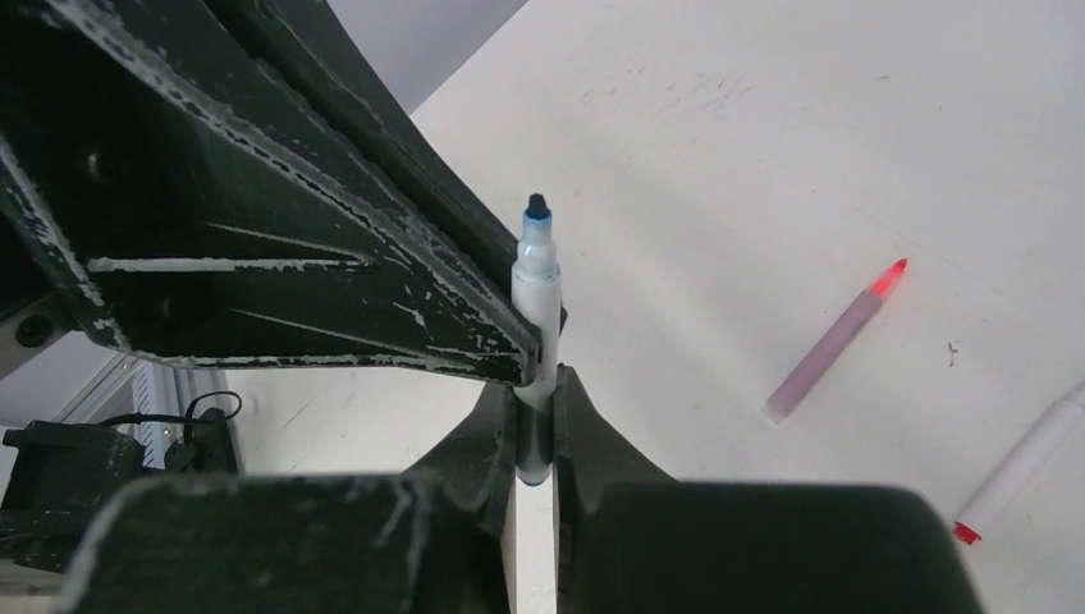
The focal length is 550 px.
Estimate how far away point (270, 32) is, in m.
0.086
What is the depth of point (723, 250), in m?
0.333
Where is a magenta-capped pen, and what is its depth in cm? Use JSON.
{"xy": [784, 399], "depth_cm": 27.7}
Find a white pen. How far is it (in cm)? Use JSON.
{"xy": [536, 271], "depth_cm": 9.7}
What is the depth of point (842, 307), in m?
0.287
